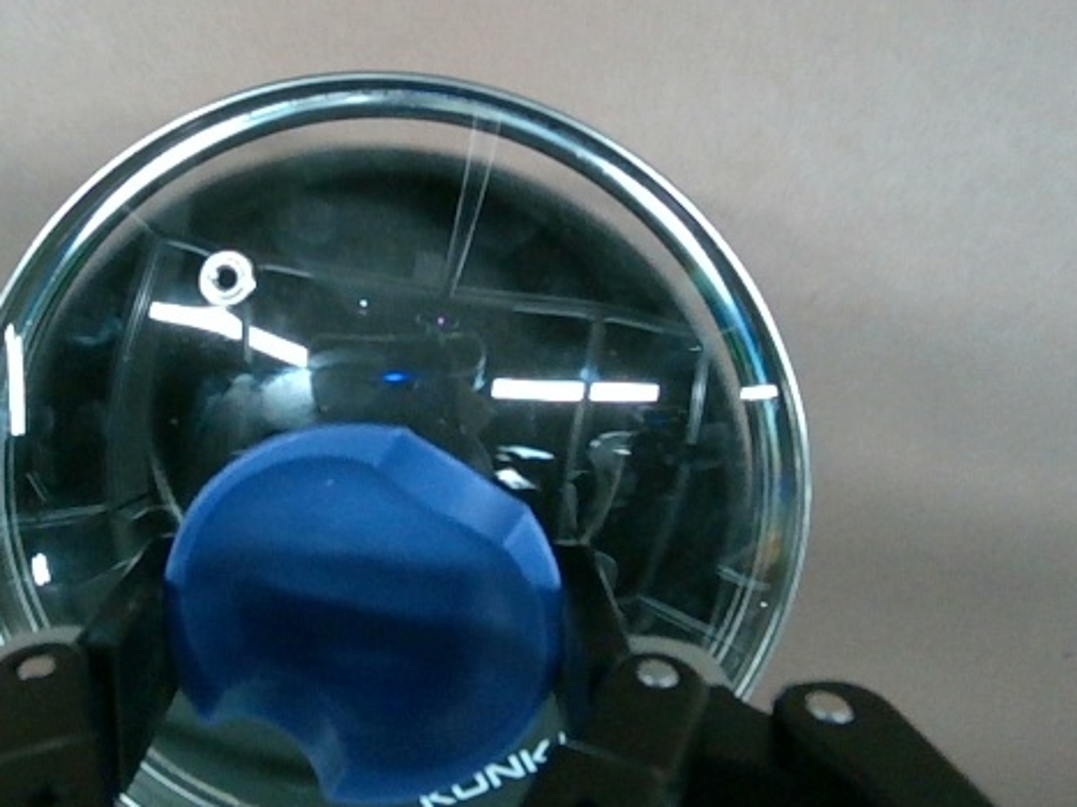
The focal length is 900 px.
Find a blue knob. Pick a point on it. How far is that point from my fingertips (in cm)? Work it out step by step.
Where the fingertips would meet: pixel (370, 615), depth ≈ 16.4 cm
Blue knob: pixel (365, 600), depth ≈ 13.6 cm
Forward = object depth - fingertip depth = 13.6 - 16.4 = -2.8 cm
Right of the fingertips ≈ 0.1 cm
Down from the fingertips ≈ -1.3 cm
Total distance = √(forward² + right² + down²) = √((-2.8)² + 0.1² + (-1.3)²) = 3.1 cm
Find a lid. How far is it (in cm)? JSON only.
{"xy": [432, 257], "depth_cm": 19.2}
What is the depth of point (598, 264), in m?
0.191
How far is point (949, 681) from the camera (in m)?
0.286
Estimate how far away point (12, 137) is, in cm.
27.3
